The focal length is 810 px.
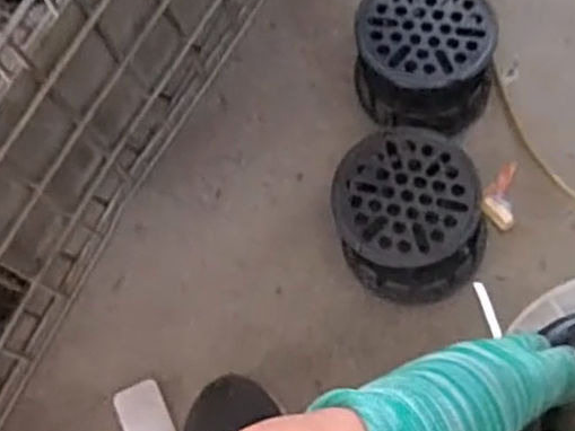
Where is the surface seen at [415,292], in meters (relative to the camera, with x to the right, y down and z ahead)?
(0.115, 0.070, 0.719)

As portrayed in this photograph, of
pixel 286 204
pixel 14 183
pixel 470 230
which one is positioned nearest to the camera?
pixel 14 183

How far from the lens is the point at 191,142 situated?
830 millimetres

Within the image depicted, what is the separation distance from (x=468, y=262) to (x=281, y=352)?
190mm

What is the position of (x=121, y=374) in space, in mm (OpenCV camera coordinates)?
(-148, 145, 757)

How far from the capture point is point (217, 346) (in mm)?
754

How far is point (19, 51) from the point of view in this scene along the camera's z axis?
0.48 metres

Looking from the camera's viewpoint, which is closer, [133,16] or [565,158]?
[133,16]

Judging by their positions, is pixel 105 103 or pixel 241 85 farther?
pixel 241 85

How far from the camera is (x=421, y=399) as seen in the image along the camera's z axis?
13.47 inches

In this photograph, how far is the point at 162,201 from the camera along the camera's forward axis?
2.668ft

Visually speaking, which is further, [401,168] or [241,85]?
[241,85]

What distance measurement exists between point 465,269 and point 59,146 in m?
0.36

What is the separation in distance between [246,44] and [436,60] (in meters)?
0.20

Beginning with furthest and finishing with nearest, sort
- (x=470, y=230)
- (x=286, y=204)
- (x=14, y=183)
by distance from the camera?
(x=286, y=204) > (x=470, y=230) > (x=14, y=183)

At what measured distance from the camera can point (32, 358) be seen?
59.9 centimetres

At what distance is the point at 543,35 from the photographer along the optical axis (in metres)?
0.81

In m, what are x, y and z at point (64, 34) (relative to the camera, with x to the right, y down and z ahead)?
(-0.124, -0.102, 0.502)

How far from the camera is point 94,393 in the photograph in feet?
2.47

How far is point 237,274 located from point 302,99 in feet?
0.62

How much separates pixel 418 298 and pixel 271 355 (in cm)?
14.4

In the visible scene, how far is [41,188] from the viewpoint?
53.6cm

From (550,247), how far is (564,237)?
0.053 ft
